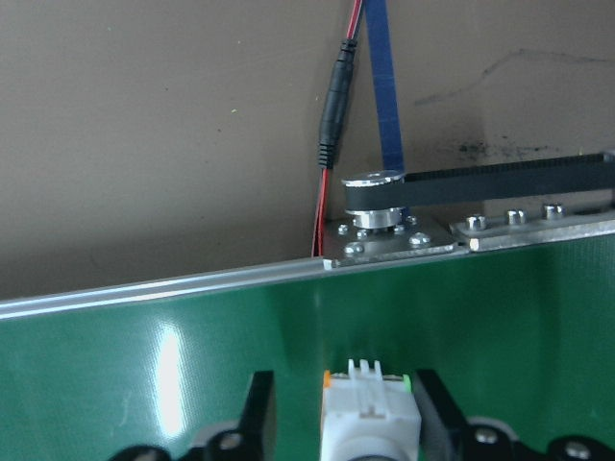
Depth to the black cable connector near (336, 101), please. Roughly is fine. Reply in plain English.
Looks like 8 in.
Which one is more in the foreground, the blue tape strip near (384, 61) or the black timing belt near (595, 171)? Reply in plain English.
That would be the black timing belt.
